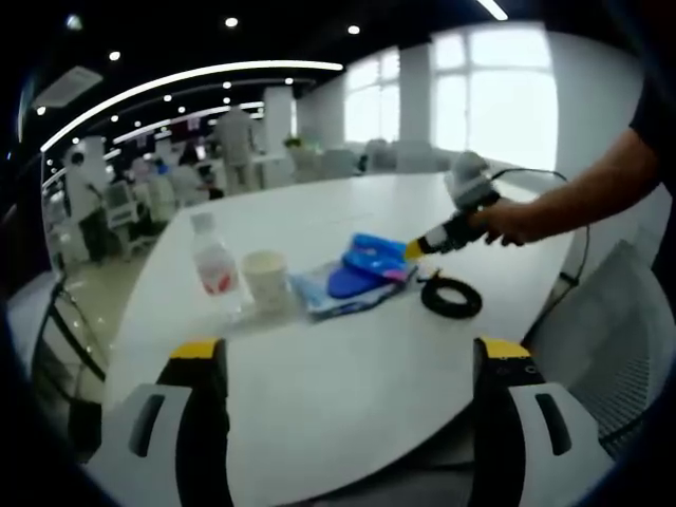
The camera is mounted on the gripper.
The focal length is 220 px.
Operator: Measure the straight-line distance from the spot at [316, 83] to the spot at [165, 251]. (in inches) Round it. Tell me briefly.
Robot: Roughly 239 inches.
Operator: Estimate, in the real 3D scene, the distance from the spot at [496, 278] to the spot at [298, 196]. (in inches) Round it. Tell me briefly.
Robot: Estimated: 33 inches.
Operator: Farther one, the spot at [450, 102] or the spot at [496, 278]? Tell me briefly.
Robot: The spot at [450, 102] sits farther back.
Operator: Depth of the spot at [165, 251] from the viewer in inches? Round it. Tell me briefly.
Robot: That's 20 inches.
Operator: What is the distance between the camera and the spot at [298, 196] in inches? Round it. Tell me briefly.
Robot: Around 38 inches.
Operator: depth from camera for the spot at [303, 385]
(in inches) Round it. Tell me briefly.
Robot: 9 inches.
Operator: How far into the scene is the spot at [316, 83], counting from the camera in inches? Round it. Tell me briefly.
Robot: About 186 inches from the camera.
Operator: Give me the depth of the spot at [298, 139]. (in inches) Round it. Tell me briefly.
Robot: Approximately 131 inches.
